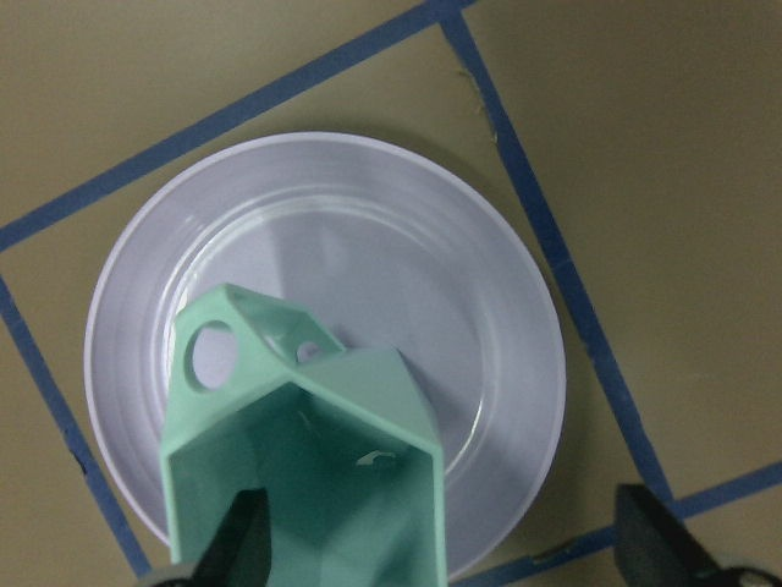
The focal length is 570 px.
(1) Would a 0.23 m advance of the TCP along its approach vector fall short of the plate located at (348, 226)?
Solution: no
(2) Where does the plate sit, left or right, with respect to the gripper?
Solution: left
